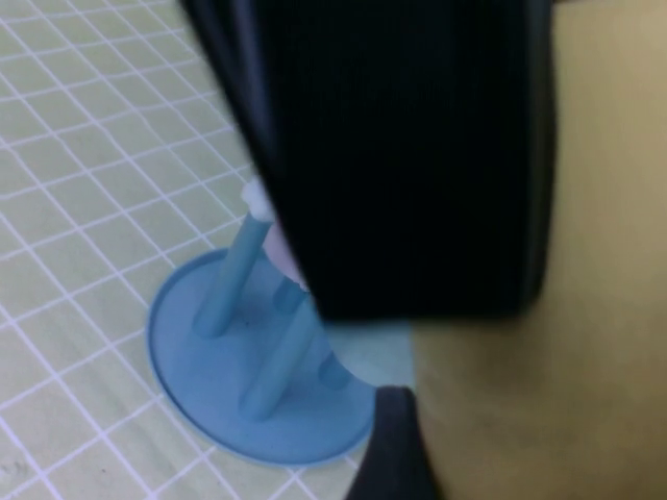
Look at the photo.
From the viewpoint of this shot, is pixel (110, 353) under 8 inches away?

No

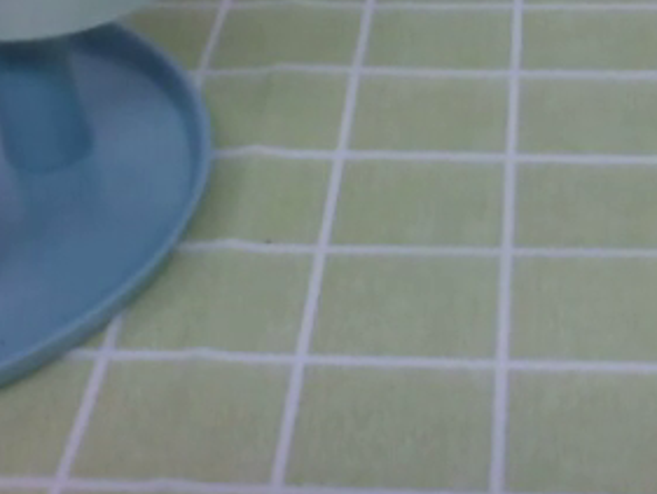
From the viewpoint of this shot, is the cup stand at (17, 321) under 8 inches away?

No

